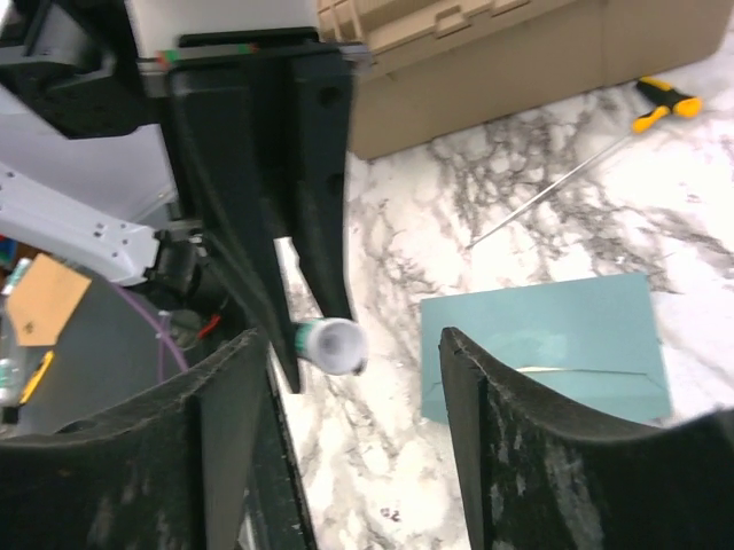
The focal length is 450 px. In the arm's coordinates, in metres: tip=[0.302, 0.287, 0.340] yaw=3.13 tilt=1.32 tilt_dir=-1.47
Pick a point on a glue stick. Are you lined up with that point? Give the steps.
Glue stick: pixel (333, 343)
Where the gripper would land if it went straight down: (360, 341)
Offset right in the picture ~ -0.009 m
Offset up in the picture ~ 0.000 m
Picture right, in the arm's axes = (cos(yaw), sin(yaw)) = (cos(3.13), sin(3.13)) = (-1.000, 0.012)
Picture up, in the arm's axes = (-sin(yaw), cos(yaw)) = (-0.012, -1.000)
Move = offset right * picture right + offset up * picture up = -0.009 * (-1.000, 0.012) + 0.000 * (-0.012, -1.000) = (0.009, 0.000) m
Target = tip + move = (0.302, 0.287) + (0.009, 0.000) = (0.311, 0.287) m
Length of the move = sqrt(0.009**2 + 0.000**2) = 0.009 m
Lined up (within 0.02 m)? 0.009 < 0.02, so yes
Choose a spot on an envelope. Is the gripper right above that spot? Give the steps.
Envelope: pixel (582, 337)
Where the gripper would land if it went straight down: (360, 341)
Offset right in the picture ~ 0.073 m
Offset up in the picture ~ 0.079 m
Picture right, in the arm's axes = (cos(yaw), sin(yaw)) = (cos(3.13), sin(3.13)) = (-1.000, 0.012)
Picture up, in the arm's axes = (-sin(yaw), cos(yaw)) = (-0.012, -1.000)
Move = offset right * picture right + offset up * picture up = 0.073 * (-1.000, 0.012) + 0.079 * (-0.012, -1.000) = (-0.074, -0.078) m
Target = tip + move = (0.302, 0.287) + (-0.074, -0.078) = (0.228, 0.209) m
Length of the move = sqrt((-0.074)**2 + (-0.078)**2) = 0.108 m
Lined up (within 0.02 m)? 0.108 >= 0.02, so no
